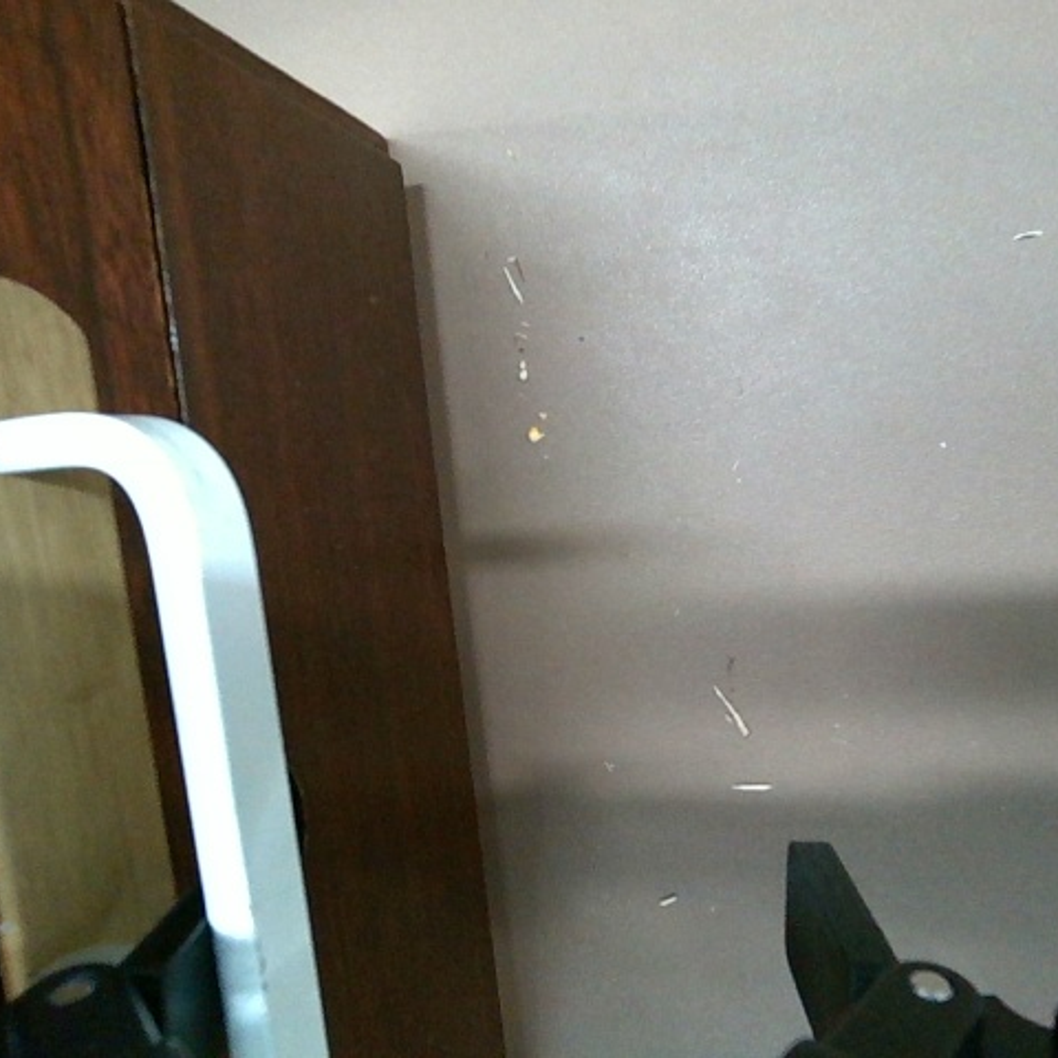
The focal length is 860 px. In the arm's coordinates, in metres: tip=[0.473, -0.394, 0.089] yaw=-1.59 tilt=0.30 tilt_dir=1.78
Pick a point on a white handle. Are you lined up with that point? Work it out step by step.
White handle: at (210, 660)
Where the gripper would land: (652, 694)
Offset right in the image ≈ -0.025 m
Offset up in the image ≈ 0.055 m
Image right, in the arm's axes = (cos(yaw), sin(yaw)) = (cos(-1.59), sin(-1.59)) = (-0.019, -1.000)
Image up, in the arm's axes = (-sin(yaw), cos(yaw)) = (1.000, -0.019)
Move = offset right * image right + offset up * image up = -0.025 * (-0.019, -1.000) + 0.055 * (1.000, -0.019) = (0.055, 0.024) m
New position = tip + move = (0.473, -0.394) + (0.055, 0.024) = (0.528, -0.370) m
Distance to move = sqrt(0.055^2 + 0.024^2) = 0.060 m
Lined up (within 0.02 m)? 0.060 >= 0.02, so no
